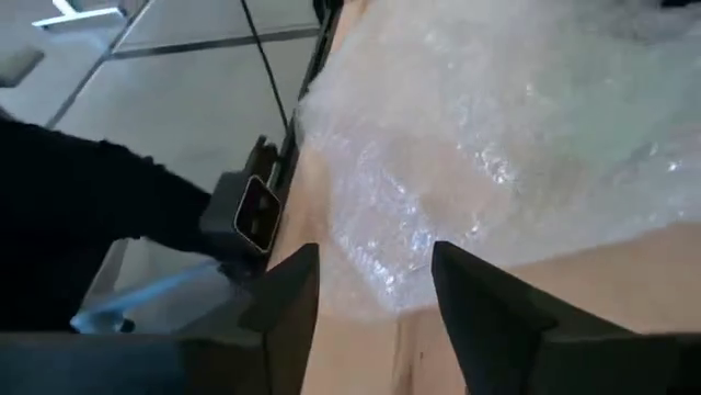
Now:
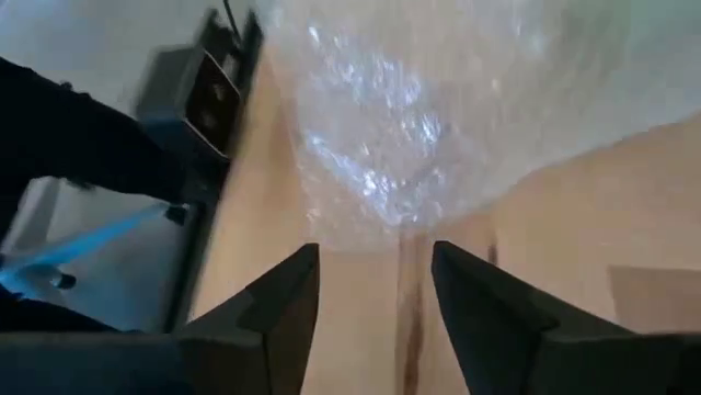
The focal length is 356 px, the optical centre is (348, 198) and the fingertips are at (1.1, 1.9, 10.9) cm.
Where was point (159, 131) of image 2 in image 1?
[218, 236]
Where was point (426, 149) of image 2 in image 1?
[422, 246]
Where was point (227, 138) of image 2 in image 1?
[269, 239]
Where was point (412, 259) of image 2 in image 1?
[408, 339]
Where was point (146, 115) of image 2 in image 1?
[206, 224]
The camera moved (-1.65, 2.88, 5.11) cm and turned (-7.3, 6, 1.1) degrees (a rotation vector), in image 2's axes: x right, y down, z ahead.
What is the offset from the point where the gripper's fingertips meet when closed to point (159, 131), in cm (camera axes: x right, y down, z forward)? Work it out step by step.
In image 1: (218, 236)
Lens distortion: small
Without the rotation = (218, 236) rotated by (7.3, -6, -1.1) degrees = (175, 194)
Disparity in y = 194 - 131 = 63 px
Pixels from centre = 194 - 198 = -4 px
Depth = (focal length * move down - pixels from centre * move ahead) / disparity = (356 * 2.88 - (-4) * 5.11) / 63 = (1025.28 - (-20.44)) / 63 = 1045.72 / 63 = 16.6 cm
Right of the camera = (x - centre x) * depth / focal length = (159 - 348) * 16.6 / 356 = -8.8 cm
Down from the camera = (y - centre y) * depth / focal length = (131 - 198) * 16.6 / 356 = -3.1 cm
Offset = (right, down, depth) - fingertips = (-8.8, -3.1, 16.6) - (1.1, 1.9, 10.9) = (-9.9, -5.0, 5.7) cm
Would closing now pinch that exact spot? no
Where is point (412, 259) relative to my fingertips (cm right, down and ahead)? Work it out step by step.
In image 1: (408, 339)
Lens distortion: small
Without the rotation = (408, 339) rotated by (7.3, -6, -1.1) degrees = (371, 287)
Disparity in x = 371 - 412 = -41 px
Pixels from centre = 371 - 348 = 23 px
Depth = (focal length * move right - pixels from centre * move ahead) / disparity = (356 * (-1.65) - 23 * 5.11) / (-41) = (-587.4 - 117.53) / (-41) = -704.93 / (-41) = 17.2 cm
Right of the camera = (x - centre x) * depth / focal length = (412 - 348) * 17.2 / 356 = 3.1 cm
Down from the camera = (y - centre y) * depth / focal length = (259 - 198) * 17.2 / 356 = 2.9 cm
Offset = (right, down, depth) - fingertips = (3.1, 2.9, 17.2) - (1.1, 1.9, 10.9) = (2.0, 1.0, 6.3) cm
Would closing now pinch that exact spot? no
